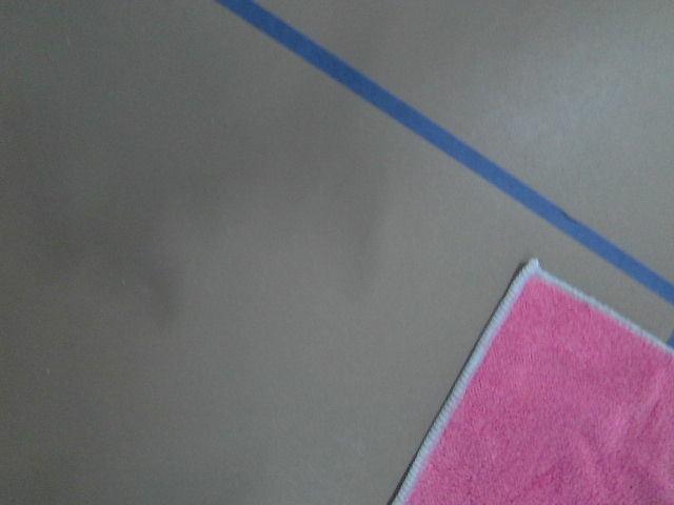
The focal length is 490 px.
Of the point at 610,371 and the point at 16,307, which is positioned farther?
the point at 610,371

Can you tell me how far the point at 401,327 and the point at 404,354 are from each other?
0.045 ft

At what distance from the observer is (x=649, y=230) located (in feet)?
0.899

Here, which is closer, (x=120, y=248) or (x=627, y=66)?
(x=120, y=248)

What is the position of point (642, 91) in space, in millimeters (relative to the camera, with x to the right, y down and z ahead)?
(170, -91, 270)

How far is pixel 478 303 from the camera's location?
257 millimetres

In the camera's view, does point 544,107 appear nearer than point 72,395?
No

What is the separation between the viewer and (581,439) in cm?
26.8

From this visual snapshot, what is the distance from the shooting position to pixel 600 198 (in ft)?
0.878

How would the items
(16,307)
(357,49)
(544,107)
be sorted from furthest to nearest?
(544,107)
(357,49)
(16,307)

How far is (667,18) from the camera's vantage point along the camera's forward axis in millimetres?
272

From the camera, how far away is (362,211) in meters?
0.243

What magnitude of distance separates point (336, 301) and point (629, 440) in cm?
18.6

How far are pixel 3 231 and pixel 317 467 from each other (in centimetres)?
18.2

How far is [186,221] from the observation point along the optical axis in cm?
22.8

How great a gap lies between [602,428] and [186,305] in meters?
0.233

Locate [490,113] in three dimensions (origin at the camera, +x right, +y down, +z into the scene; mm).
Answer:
(79, -74, 254)

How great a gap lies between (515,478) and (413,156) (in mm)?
180

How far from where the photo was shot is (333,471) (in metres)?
0.246

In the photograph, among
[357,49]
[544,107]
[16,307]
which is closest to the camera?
[16,307]

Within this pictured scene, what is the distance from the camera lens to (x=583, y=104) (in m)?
0.264

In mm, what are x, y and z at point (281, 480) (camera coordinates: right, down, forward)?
(-27, 111, 241)

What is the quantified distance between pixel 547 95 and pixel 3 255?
0.275m
